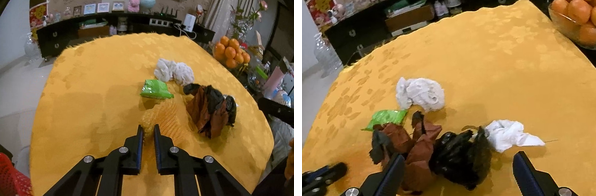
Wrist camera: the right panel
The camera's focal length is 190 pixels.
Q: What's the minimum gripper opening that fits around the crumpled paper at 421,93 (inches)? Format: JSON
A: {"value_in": 1.6}
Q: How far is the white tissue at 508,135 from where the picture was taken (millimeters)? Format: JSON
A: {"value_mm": 198}
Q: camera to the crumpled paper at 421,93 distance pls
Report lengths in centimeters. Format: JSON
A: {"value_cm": 26.1}
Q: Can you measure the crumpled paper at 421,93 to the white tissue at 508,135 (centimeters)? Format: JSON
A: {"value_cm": 13.4}
